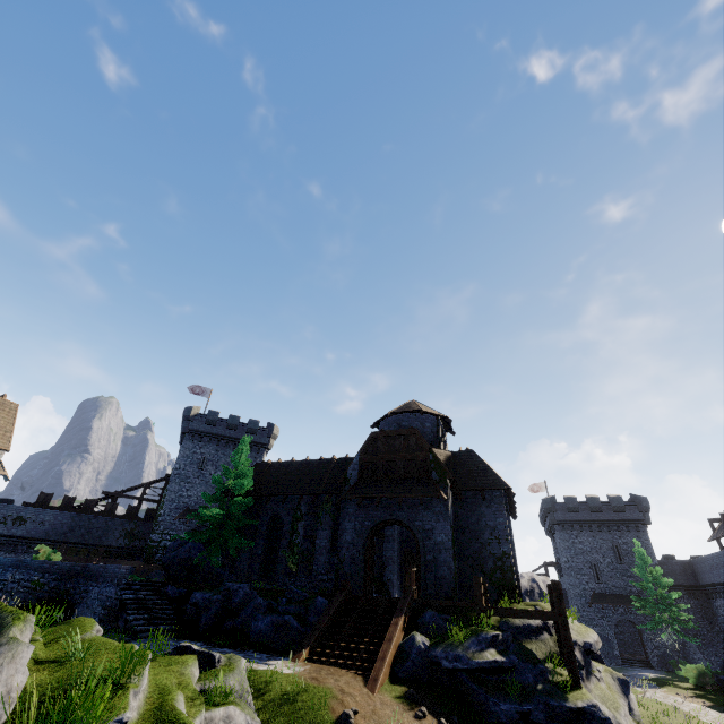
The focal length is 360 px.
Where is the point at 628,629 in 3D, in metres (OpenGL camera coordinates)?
(33.32, -33.47, -45.28)

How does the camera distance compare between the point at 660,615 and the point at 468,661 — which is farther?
the point at 660,615

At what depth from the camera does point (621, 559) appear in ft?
141

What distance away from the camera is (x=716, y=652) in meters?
38.5

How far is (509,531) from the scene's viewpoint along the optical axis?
21.1 metres

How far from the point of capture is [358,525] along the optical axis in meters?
20.8

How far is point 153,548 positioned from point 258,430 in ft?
53.5

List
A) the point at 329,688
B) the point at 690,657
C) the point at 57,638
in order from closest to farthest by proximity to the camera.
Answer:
1. the point at 57,638
2. the point at 329,688
3. the point at 690,657

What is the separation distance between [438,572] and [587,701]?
23.6 ft

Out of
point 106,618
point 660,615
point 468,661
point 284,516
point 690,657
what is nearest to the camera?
point 468,661

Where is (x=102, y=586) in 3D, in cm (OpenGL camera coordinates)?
(-1224, -1058, -1706)

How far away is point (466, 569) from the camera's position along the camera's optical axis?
66.7 ft

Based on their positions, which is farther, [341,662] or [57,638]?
[341,662]

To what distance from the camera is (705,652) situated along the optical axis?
38.8 meters

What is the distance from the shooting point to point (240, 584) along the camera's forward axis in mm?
17234

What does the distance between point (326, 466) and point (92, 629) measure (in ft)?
64.0

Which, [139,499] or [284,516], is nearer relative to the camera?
[284,516]

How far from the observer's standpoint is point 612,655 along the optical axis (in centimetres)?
3888

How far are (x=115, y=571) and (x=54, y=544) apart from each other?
2655 cm

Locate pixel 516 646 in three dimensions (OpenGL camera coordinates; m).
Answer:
(5.85, -10.78, -13.72)

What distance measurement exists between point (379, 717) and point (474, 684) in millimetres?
4106

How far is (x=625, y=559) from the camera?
42.8 meters

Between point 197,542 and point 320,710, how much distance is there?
14454mm
